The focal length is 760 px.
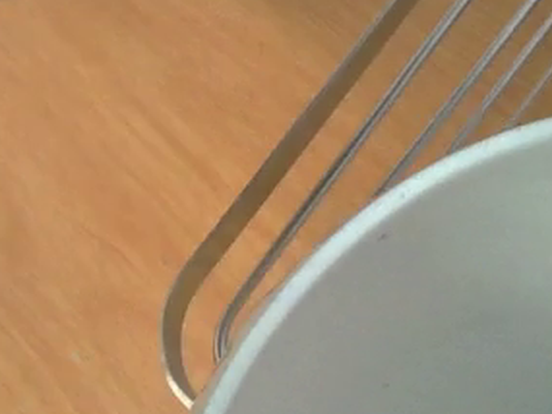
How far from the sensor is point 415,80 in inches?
11.90

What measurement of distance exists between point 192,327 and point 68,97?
0.120 meters

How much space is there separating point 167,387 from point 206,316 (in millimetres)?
31

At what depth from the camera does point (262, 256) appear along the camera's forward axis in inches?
11.61

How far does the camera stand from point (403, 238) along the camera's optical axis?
0.385ft

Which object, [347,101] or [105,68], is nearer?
[347,101]

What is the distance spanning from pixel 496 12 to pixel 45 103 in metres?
0.189

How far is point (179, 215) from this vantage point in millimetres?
303

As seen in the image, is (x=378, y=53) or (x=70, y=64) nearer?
(x=378, y=53)

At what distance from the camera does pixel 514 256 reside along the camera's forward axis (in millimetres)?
125

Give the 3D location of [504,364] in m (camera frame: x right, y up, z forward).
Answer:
(0.038, -0.027, 0.135)

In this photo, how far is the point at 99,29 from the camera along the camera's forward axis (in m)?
0.338

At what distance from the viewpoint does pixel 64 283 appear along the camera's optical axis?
30.4 centimetres

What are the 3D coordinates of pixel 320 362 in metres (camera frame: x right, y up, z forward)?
(0.007, -0.024, 0.121)

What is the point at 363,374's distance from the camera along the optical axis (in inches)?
4.93

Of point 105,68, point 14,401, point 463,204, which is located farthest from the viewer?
point 105,68

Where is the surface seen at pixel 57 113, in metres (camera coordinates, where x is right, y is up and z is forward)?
(-0.097, 0.042, 0.329)

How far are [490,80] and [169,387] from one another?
0.546ft

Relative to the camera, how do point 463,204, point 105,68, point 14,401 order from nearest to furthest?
1. point 463,204
2. point 14,401
3. point 105,68

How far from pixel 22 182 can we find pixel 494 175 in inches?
9.98

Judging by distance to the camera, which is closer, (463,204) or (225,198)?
(463,204)

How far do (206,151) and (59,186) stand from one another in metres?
0.066

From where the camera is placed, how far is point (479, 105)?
29.5cm
